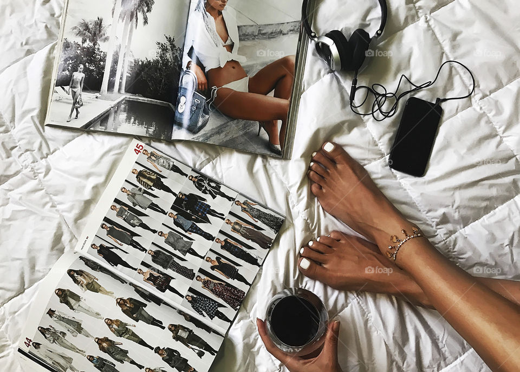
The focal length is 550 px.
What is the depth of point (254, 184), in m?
0.877
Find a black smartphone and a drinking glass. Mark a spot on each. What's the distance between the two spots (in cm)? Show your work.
Black smartphone: at (415, 136), depth ≈ 87.0 cm
Drinking glass: at (297, 309), depth ≈ 80.5 cm
Difference across the image ≈ 32.4 cm
Depth difference = 87.0 - 80.5 = 6.5 cm
Total distance = √(difference across the image² + depth difference²) = √(32.4² + 6.5²) = 33.0 cm
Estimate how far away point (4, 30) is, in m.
0.866
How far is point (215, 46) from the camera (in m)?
0.858
